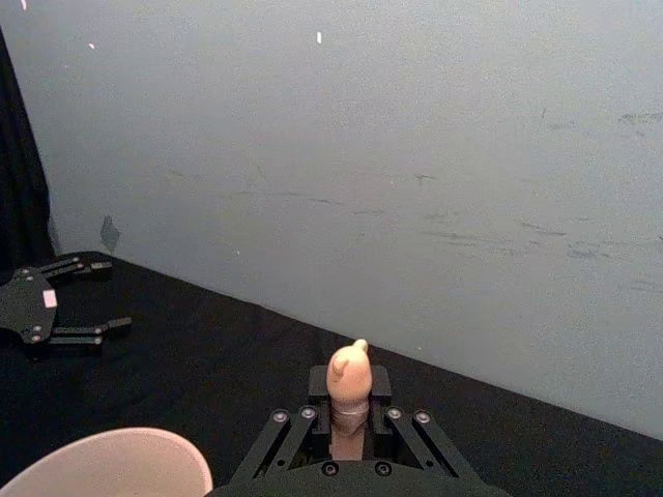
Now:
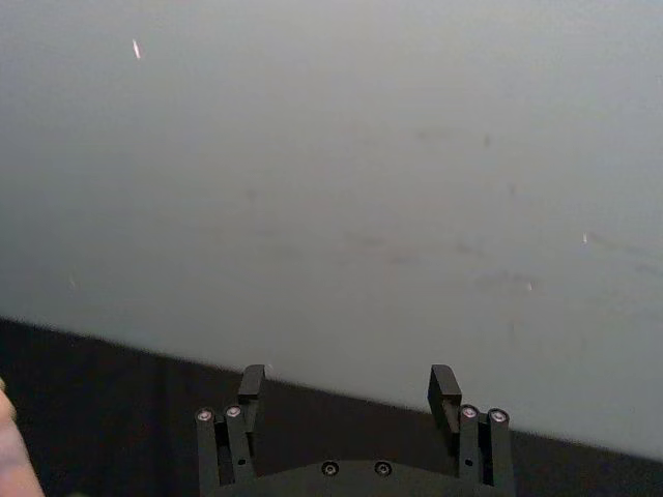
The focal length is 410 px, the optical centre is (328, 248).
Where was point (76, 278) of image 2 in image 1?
[242, 249]
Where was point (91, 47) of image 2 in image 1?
[277, 38]
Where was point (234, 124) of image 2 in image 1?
[410, 109]
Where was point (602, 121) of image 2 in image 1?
out of view
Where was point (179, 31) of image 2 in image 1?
[363, 18]
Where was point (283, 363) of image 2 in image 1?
[434, 348]
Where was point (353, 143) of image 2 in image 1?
[542, 128]
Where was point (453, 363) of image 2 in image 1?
[634, 371]
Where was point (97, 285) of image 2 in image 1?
[261, 257]
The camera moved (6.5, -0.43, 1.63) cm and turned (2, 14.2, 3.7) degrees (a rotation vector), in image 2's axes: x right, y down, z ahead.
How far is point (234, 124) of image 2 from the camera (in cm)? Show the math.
Same point in image 1: (410, 109)
Lens distortion: small
With the camera's turn undone = (410, 109) rotated by (-2, -14.2, -3.7) degrees = (299, 125)
Parallax in x = 299 − 234 = 65 px
Pixels from centre = 299 − 328 = -29 px
Depth = (focal length × move right − pixels from centre × move ahead) ÷ parallax = (410 × 6.5 − (-29) × 1.63) ÷ 65 = (2665 − (-47.27)) ÷ 65 = 2712.27 ÷ 65 = 41.7 cm
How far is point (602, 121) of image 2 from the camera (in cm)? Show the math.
Same point in image 1: out of view, so can't triangulate
Depth ≈ 32.2 cm
